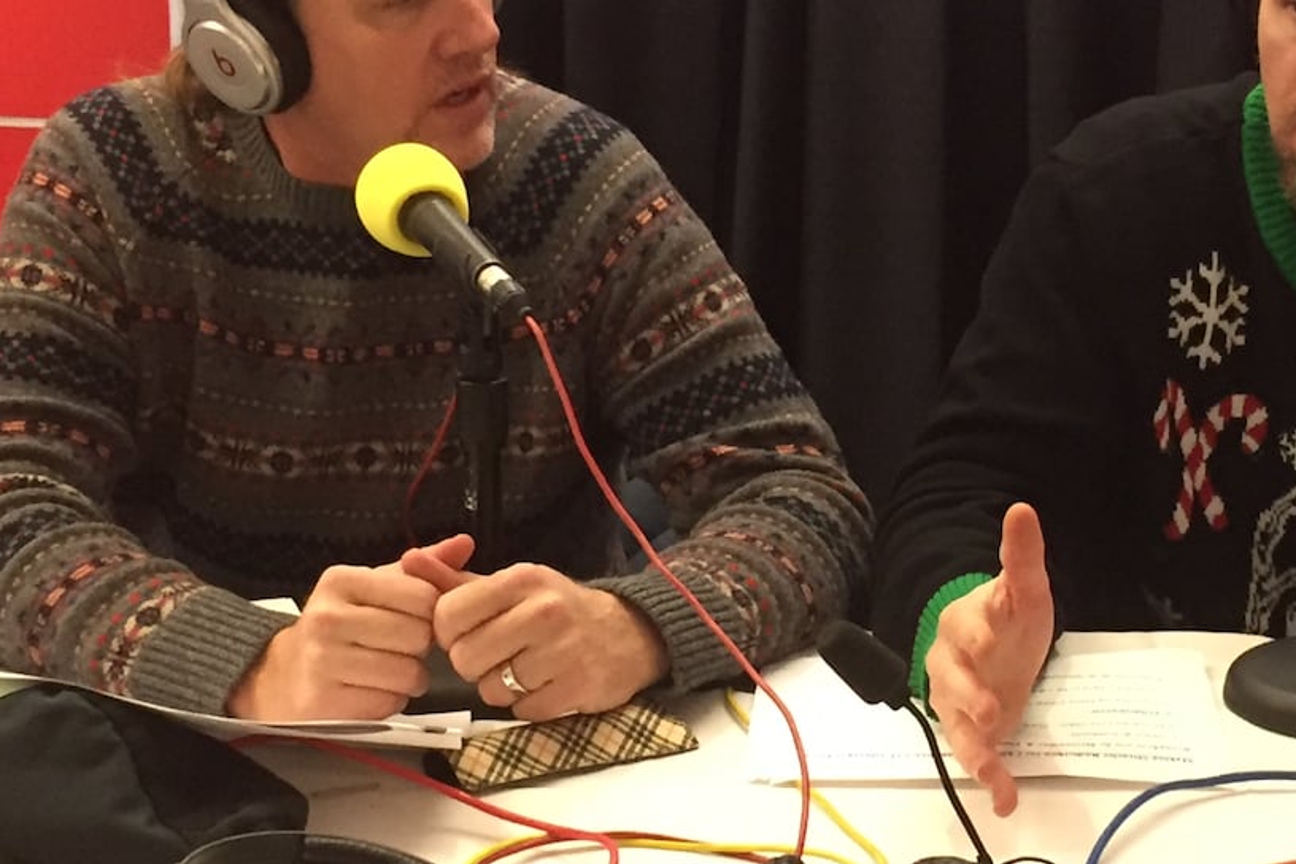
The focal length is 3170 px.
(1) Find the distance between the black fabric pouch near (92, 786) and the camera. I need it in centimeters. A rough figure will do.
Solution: Its depth is about 178 centimeters.
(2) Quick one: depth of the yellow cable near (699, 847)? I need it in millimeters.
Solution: Close to 1831 millimeters.
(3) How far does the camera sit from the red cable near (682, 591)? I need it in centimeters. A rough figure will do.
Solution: The camera is 207 centimeters from the red cable near (682, 591).
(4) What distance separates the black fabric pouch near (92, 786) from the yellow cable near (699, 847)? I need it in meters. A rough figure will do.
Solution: That's roughly 0.34 meters.
